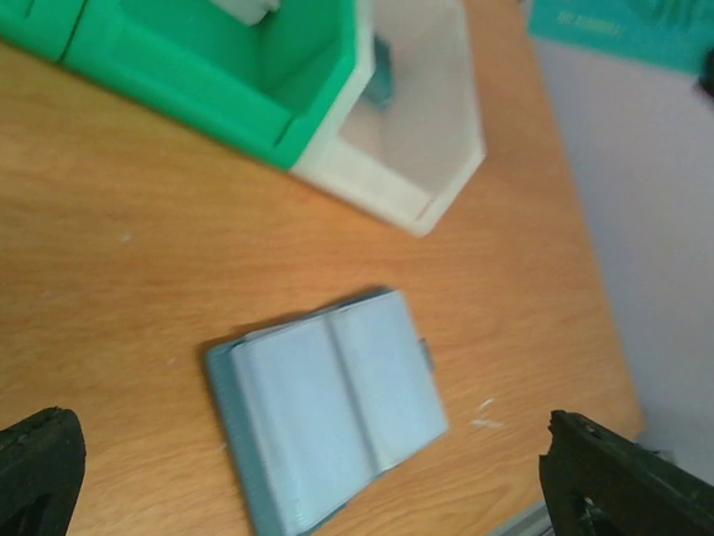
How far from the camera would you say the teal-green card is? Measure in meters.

0.200 meters

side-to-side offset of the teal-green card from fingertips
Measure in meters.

0.136 meters to the right

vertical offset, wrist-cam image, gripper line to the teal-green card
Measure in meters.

0.077 meters up

